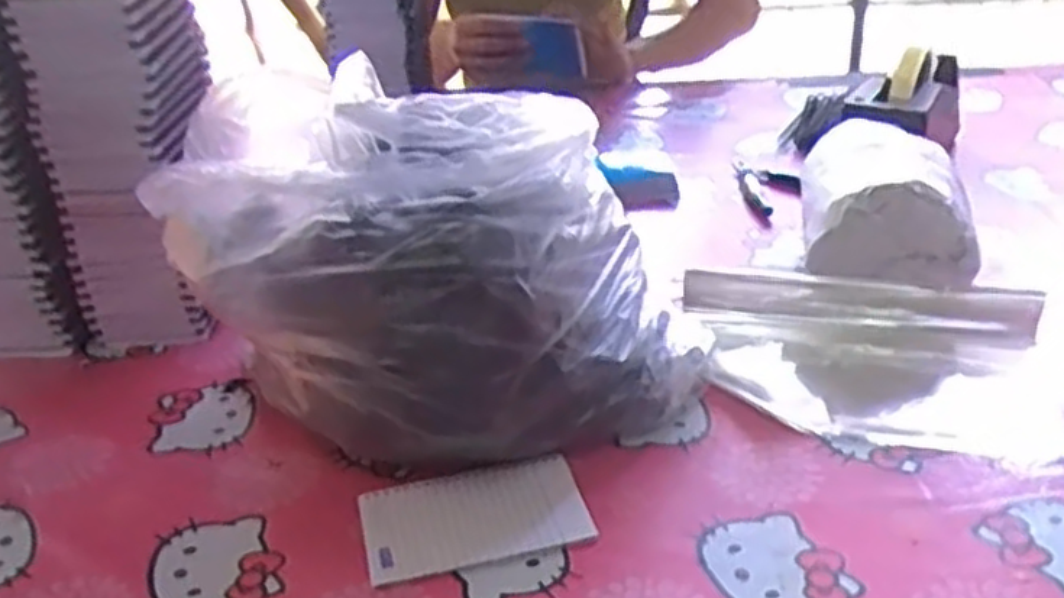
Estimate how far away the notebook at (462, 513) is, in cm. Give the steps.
Edge pixels: (364, 542), (582, 496)
Physical span ≈ 13.4 cm
Span in pixels = √((582 - 364)² + (542 - 496)²) = 223 px
Focal length ≈ 1000 px
Depth = focal length × physical span / span in pixels = 1000 × 13.4 / 223 = 60.1 cm
